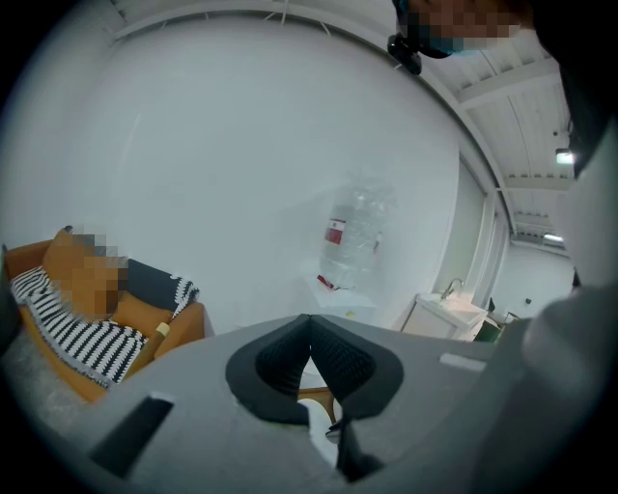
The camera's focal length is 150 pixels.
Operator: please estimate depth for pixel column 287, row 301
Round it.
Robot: 81 centimetres.
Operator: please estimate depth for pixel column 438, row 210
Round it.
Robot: 101 centimetres.
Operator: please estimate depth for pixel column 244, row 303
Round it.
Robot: 76 centimetres.
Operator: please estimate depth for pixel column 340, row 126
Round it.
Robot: 70 centimetres.
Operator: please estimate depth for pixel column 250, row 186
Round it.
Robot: 66 centimetres.
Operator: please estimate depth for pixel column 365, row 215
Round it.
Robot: 56 centimetres.
